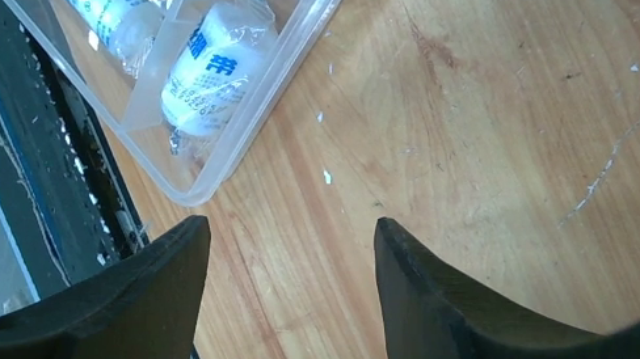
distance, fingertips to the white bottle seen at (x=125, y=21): 14.0 centimetres.
